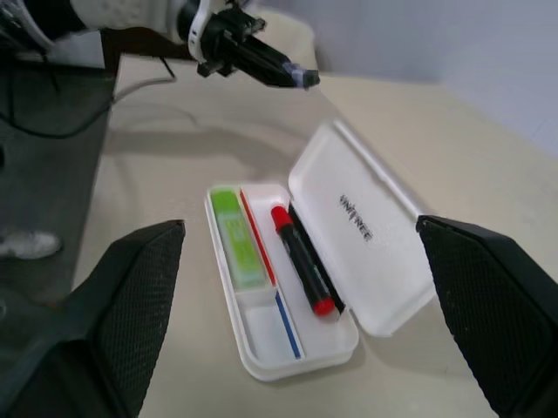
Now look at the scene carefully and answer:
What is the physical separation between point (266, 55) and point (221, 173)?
0.447ft

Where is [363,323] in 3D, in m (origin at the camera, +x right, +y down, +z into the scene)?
(0.065, 0.084, 0.252)

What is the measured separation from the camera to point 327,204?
31.8 centimetres

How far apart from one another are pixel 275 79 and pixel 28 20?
23.7 centimetres

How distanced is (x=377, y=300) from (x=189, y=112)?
37.8 centimetres

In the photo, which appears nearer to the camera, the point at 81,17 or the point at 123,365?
the point at 123,365

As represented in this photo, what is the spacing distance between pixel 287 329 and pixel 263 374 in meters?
0.04

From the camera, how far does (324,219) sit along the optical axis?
1.044 ft

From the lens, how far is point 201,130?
18.31 inches

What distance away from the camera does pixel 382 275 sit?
253mm

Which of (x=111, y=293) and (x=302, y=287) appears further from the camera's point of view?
(x=302, y=287)

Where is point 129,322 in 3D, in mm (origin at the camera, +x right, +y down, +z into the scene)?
(-27, 21, 64)

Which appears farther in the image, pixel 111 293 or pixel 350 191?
pixel 350 191

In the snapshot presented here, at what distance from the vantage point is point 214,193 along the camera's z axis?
0.34 m

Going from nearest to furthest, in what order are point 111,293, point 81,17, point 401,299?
point 111,293 < point 401,299 < point 81,17

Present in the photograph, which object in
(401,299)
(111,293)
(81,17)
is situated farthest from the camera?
(81,17)

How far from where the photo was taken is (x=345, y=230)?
0.29m

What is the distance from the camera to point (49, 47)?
0.34 metres

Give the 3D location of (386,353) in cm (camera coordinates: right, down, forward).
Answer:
(8.0, 10.3, 24.4)

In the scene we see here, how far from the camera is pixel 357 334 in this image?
246mm

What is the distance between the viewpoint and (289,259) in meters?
0.30

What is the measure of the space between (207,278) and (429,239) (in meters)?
0.21
